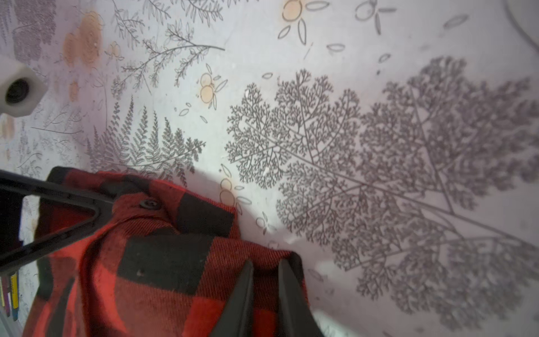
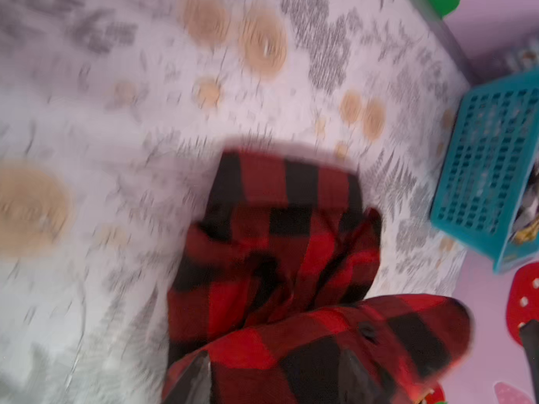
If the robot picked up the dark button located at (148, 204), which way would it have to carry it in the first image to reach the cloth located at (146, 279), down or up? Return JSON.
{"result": "down"}

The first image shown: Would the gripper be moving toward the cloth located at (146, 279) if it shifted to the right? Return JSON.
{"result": false}

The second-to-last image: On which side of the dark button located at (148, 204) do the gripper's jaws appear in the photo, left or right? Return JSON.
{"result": "right"}

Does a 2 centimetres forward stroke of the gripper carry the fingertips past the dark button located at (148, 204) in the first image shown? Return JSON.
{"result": false}

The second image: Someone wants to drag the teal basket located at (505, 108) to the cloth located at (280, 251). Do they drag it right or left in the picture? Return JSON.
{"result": "left"}

